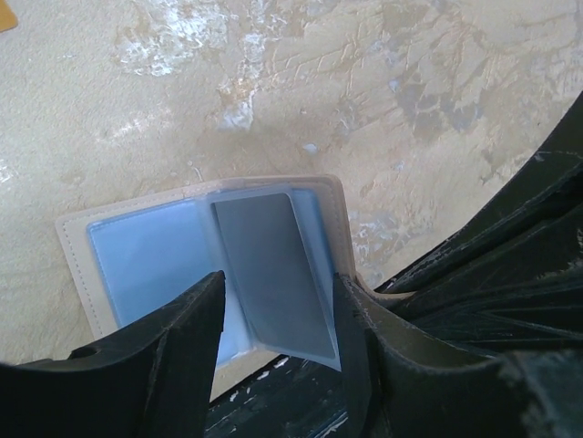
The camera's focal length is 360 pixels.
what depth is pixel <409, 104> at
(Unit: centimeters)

24.3

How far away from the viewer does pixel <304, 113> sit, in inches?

8.2

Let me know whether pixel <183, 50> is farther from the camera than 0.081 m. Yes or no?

yes

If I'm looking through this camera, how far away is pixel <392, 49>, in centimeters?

23.1

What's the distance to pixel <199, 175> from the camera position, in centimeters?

18.7

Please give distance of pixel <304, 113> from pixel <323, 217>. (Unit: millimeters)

91

